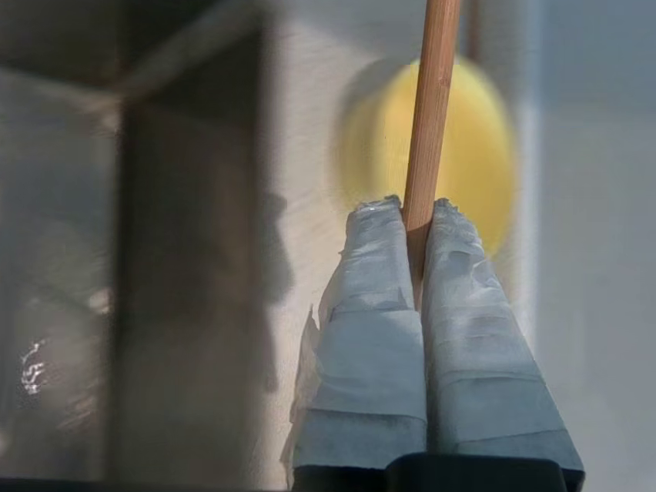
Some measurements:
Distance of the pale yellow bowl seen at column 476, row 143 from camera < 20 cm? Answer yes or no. No.
